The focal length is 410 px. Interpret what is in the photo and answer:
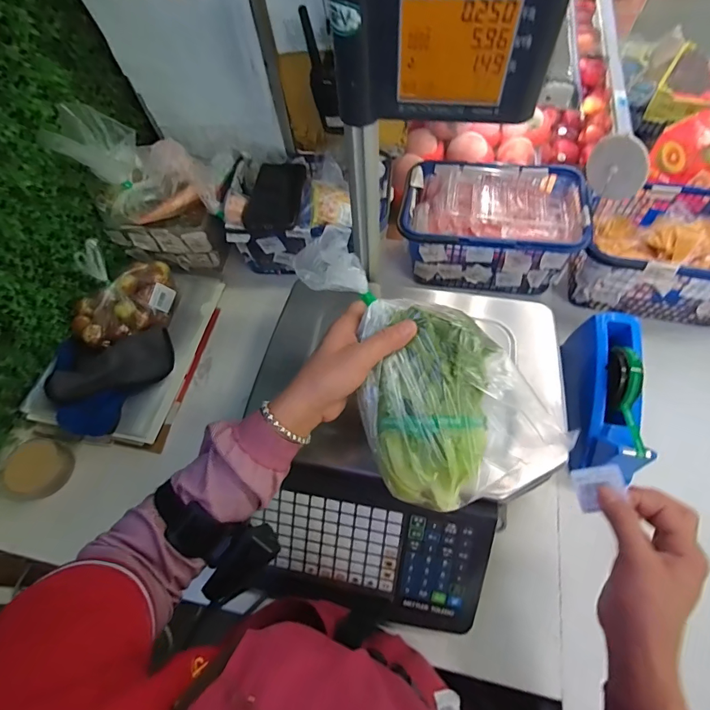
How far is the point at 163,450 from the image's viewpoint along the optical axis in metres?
0.603

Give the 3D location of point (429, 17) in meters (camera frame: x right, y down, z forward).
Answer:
(0.055, -0.247, 0.297)

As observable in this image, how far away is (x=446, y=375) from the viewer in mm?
358

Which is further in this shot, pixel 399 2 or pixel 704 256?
pixel 704 256

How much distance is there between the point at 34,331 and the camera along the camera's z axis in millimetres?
604

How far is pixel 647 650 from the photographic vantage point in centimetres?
29.3

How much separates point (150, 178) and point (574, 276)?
0.681 meters

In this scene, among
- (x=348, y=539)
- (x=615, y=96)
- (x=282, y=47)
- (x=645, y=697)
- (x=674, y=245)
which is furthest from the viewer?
(x=615, y=96)

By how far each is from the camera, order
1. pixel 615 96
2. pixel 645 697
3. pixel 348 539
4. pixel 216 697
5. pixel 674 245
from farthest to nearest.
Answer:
pixel 615 96 → pixel 674 245 → pixel 348 539 → pixel 645 697 → pixel 216 697

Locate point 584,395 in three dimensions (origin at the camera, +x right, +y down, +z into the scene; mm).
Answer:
(315, 55, 557)

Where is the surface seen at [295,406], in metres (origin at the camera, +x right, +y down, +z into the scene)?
(-0.051, 0.044, 0.346)

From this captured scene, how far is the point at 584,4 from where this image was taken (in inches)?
63.86

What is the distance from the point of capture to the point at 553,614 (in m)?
0.485

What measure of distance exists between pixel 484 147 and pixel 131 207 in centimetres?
66.5

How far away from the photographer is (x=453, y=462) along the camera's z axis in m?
0.360

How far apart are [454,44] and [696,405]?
610 mm

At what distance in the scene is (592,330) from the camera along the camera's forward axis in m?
0.565

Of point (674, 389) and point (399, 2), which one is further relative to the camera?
point (674, 389)

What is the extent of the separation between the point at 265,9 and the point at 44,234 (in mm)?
441

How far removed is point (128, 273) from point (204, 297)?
12.1cm

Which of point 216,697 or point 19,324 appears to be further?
point 19,324

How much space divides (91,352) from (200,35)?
48.5 centimetres

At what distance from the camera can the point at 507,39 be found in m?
0.300
